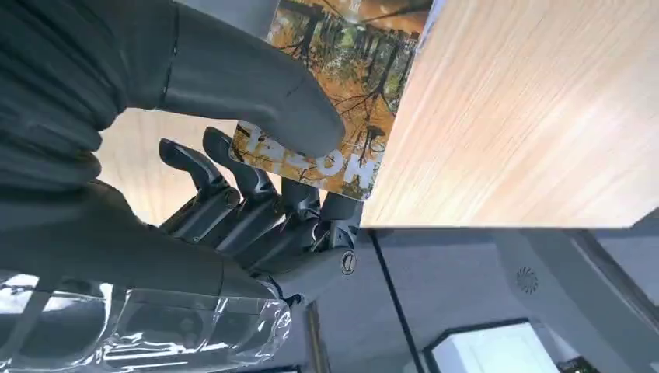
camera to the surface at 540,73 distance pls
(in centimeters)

22.4

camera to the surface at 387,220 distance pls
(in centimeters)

30.9

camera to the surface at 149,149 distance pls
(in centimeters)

20.6

